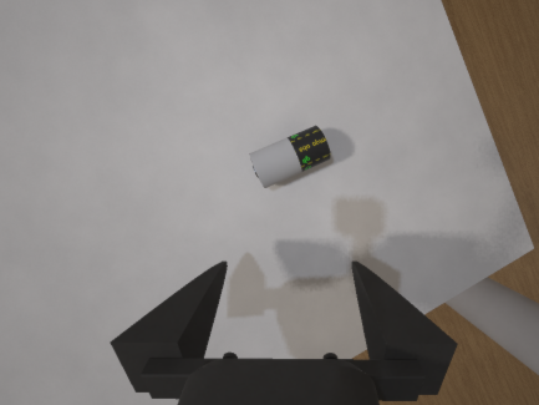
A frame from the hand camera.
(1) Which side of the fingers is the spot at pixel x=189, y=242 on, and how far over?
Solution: left 73 millimeters
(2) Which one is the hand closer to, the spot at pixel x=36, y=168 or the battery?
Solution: the battery
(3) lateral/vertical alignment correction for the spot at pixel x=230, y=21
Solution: left 43 millimeters, then up 139 millimeters
